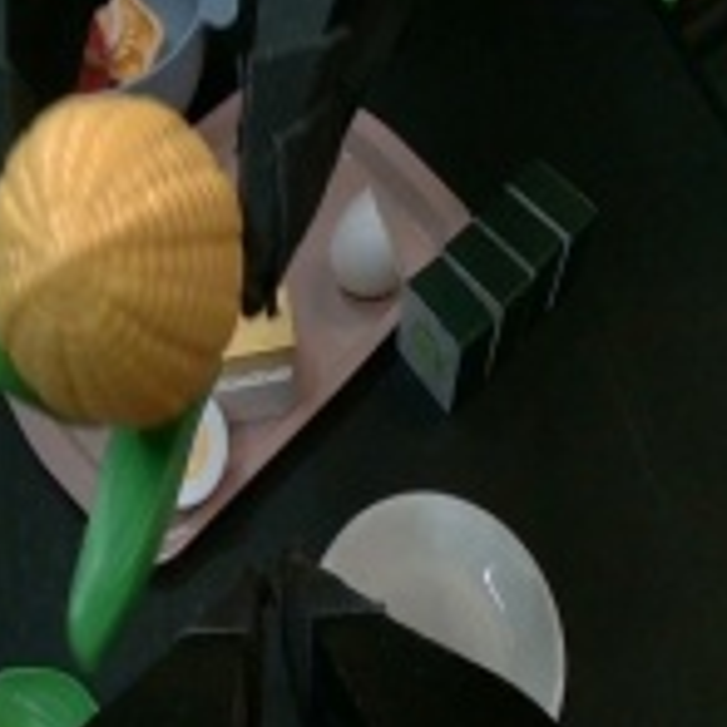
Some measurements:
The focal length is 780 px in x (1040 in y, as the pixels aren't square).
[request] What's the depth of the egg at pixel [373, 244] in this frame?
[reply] ~394 mm
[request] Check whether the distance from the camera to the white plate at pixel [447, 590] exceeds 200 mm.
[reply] yes
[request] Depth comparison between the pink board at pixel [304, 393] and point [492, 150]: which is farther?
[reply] point [492, 150]
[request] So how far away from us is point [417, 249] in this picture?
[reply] ~436 mm
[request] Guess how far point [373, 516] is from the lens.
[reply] ~347 mm
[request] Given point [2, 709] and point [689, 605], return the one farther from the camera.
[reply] point [689, 605]
